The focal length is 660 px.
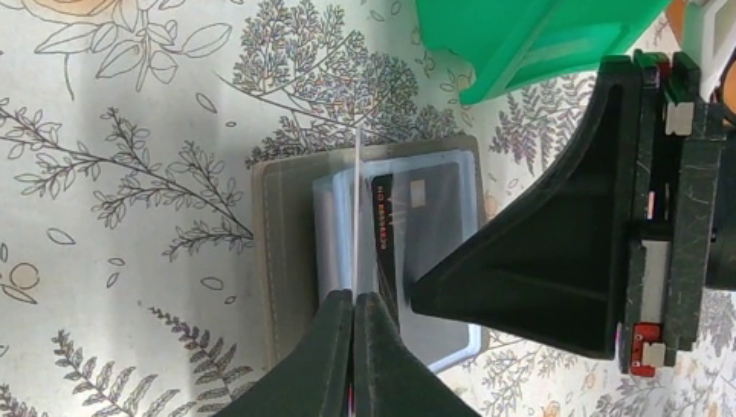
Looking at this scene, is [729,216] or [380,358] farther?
[729,216]

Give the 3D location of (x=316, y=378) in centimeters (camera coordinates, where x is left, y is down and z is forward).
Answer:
(0.7, 2.4, 9.3)

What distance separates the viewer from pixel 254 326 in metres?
0.230

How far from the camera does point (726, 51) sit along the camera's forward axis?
7.46 inches

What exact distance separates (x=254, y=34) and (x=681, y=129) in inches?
5.49

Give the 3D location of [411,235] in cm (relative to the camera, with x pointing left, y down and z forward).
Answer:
(-1.8, 1.1, 26.8)

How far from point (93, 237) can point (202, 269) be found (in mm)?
37

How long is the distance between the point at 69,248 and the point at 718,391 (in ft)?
1.798

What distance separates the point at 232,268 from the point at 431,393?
0.146 m

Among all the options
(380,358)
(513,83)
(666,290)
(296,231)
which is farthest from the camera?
(513,83)

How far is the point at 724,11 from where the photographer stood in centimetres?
19.2

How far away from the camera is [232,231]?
223 millimetres

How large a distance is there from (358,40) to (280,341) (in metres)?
0.120

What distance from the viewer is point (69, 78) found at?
18.5 centimetres

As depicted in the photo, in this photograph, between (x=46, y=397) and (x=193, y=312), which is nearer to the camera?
(x=46, y=397)

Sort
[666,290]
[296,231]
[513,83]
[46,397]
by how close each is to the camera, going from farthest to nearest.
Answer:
[513,83], [296,231], [666,290], [46,397]

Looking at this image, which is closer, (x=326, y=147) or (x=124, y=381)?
(x=124, y=381)

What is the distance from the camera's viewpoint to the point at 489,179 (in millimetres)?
321

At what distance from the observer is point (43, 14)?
180 mm

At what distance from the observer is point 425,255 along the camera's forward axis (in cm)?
27.4

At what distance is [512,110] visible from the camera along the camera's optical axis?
0.333 meters

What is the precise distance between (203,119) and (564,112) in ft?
0.738

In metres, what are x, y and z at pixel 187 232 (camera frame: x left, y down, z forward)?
(0.058, 0.008, 0.211)
